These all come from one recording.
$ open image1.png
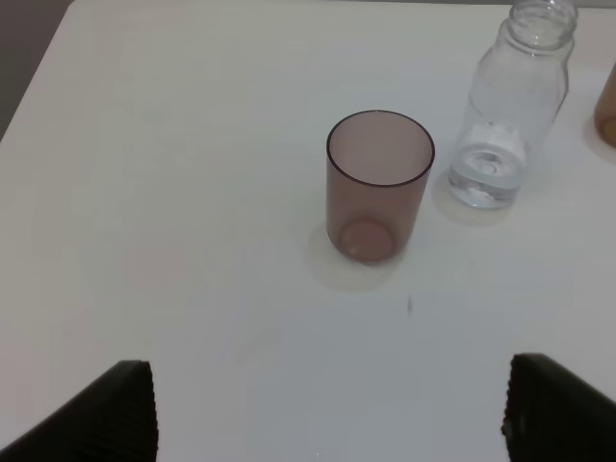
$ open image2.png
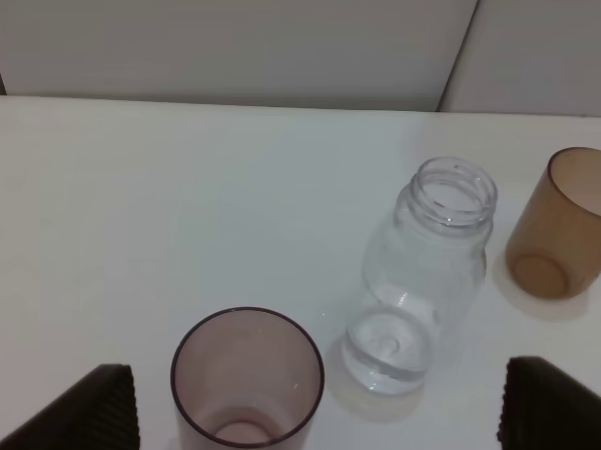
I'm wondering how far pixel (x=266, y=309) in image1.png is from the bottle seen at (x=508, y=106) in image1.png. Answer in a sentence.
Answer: My estimate is 21.0 centimetres.
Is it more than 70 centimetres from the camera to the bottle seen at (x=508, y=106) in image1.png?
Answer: No
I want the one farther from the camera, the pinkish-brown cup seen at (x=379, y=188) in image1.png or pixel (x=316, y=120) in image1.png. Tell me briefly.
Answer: Pixel (x=316, y=120) in image1.png.
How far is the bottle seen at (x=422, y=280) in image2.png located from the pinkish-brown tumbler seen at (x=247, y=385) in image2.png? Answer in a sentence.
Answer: They're about 10.3 centimetres apart.
